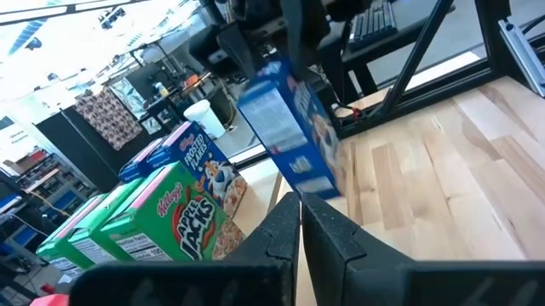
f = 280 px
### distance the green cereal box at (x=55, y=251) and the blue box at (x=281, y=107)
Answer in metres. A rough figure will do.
Approx. 0.24 metres

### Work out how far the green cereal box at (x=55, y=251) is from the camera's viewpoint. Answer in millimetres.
Approx. 251 millimetres

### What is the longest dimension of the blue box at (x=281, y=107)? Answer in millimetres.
Approx. 126 millimetres

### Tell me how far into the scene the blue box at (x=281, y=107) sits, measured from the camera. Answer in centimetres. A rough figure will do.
Approx. 21 centimetres

